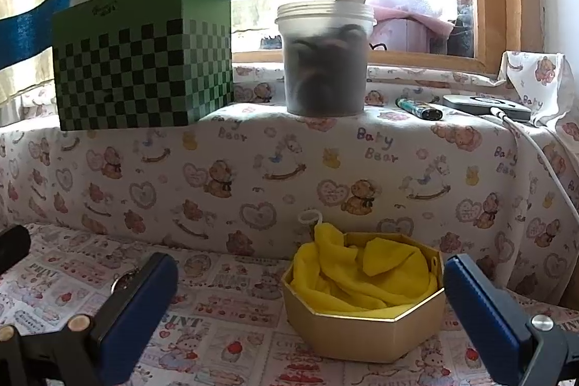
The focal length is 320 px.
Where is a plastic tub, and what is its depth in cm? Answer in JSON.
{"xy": [323, 35], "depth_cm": 25.6}
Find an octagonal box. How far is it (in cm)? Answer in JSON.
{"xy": [340, 338], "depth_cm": 17.6}
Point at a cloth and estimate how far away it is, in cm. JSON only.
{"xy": [378, 280], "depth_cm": 24.1}
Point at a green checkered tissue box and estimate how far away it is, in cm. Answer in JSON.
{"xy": [141, 55], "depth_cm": 23.2}
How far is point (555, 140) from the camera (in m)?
0.24
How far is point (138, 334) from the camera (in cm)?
7.0
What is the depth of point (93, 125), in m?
0.26
